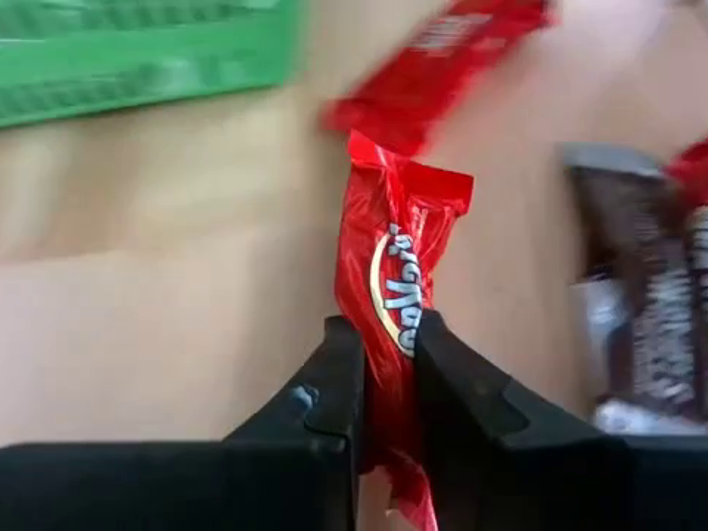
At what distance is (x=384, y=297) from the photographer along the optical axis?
0.100 m

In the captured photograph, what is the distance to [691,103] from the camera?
163 millimetres

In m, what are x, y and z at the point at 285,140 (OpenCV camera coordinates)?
(-0.022, -0.040, 0.155)

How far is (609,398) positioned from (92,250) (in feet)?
0.455

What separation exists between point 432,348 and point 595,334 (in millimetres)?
50

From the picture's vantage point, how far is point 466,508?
7.0 cm

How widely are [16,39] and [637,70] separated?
196 mm

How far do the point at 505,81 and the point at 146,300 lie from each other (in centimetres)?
13.7

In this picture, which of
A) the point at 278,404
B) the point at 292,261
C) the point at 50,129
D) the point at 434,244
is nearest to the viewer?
the point at 278,404

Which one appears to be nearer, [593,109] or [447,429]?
[447,429]

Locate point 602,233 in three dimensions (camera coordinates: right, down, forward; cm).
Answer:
(6.4, -0.8, 12.4)

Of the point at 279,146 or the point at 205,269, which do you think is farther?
the point at 279,146

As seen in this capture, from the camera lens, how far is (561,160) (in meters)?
0.152

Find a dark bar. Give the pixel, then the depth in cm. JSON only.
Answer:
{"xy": [646, 325], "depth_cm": 11.0}

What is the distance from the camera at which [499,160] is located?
0.152 meters

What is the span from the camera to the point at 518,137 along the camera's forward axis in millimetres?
156

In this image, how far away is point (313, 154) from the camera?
152 millimetres

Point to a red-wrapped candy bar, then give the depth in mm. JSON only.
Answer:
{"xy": [396, 266], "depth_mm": 105}

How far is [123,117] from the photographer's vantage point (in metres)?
0.158
